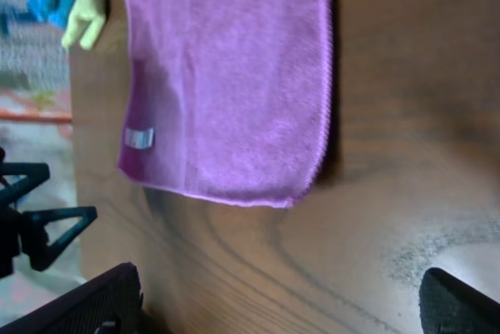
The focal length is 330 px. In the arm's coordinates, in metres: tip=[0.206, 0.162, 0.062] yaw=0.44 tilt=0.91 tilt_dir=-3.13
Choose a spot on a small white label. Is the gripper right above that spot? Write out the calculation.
Small white label: pixel (138, 136)
Spot straight below the gripper: (401, 242)
Offset right in the image ~ -0.305 m
Offset up in the image ~ 0.049 m
Image right, in the arm's axes = (cos(yaw), sin(yaw)) = (cos(0.44), sin(0.44)) = (0.905, 0.426)
Image up, in the arm's axes = (-sin(yaw), cos(yaw)) = (-0.426, 0.905)
Move = offset right * image right + offset up * image up = -0.305 * (0.905, 0.426) + 0.049 * (-0.426, 0.905) = (-0.297, -0.086) m
New position = tip + move = (0.206, 0.162) + (-0.297, -0.086) = (-0.091, 0.076) m
Distance to move = sqrt((-0.297)**2 + (-0.086)**2) = 0.309 m
Lined up (within 0.02 m)? 0.309 >= 0.02, so no
